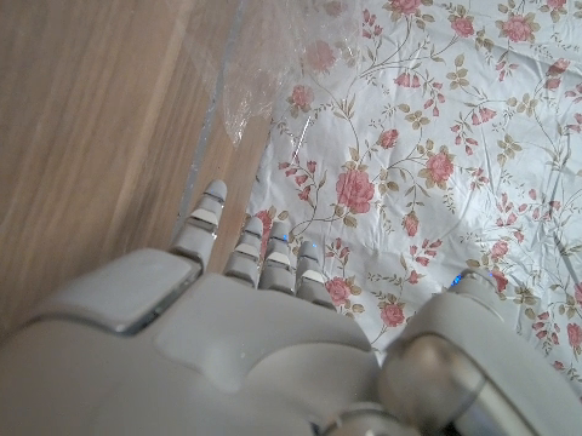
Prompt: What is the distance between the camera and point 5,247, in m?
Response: 0.116 m.

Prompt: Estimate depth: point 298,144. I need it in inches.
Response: 21.9 in.

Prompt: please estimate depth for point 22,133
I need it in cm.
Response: 11.2 cm.

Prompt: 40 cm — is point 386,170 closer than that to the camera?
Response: No.

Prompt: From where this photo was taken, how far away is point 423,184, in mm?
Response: 538 mm.

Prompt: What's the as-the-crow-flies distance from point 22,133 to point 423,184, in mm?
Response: 569 mm.

